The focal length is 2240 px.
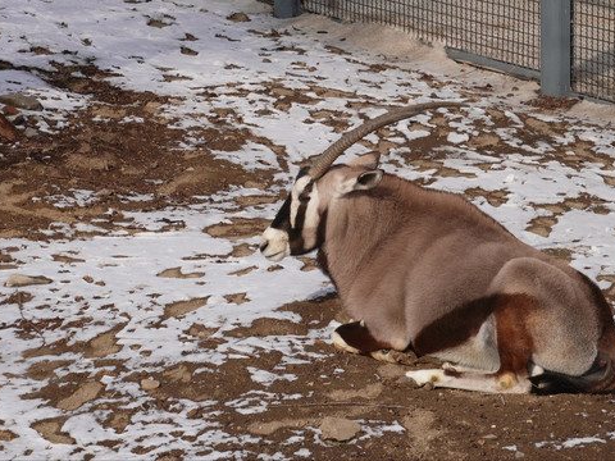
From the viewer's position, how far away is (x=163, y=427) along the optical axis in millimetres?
9402

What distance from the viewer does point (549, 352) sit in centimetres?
953

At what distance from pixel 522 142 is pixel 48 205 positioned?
468 cm

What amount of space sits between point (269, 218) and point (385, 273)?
4.09 metres

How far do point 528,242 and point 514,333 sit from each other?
4.26 metres

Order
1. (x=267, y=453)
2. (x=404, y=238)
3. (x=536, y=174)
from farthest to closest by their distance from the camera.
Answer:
(x=536, y=174) → (x=404, y=238) → (x=267, y=453)

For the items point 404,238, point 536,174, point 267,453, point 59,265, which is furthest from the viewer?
point 536,174

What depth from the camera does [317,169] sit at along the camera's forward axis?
35.9 ft

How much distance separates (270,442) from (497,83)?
1185 centimetres

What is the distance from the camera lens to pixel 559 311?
9.50 metres

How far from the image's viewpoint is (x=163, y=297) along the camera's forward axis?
39.8 ft

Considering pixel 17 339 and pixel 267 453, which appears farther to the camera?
pixel 17 339

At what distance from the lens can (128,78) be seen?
1904 cm

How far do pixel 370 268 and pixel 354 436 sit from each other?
5.87 ft

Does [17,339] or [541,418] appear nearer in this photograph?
[541,418]

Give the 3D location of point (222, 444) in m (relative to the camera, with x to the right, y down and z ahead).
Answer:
(-0.34, 0.86, 9.02)

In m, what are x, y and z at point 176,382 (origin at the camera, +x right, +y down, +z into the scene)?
(-0.60, 0.69, 10.21)

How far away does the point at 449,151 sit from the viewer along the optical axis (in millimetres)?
17103

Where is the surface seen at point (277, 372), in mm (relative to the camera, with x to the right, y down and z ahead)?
(-139, 655, 10384)

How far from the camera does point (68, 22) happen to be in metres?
20.9

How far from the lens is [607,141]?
1786cm

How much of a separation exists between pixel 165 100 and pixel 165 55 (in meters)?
2.44

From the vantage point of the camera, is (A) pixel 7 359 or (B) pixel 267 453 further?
(A) pixel 7 359
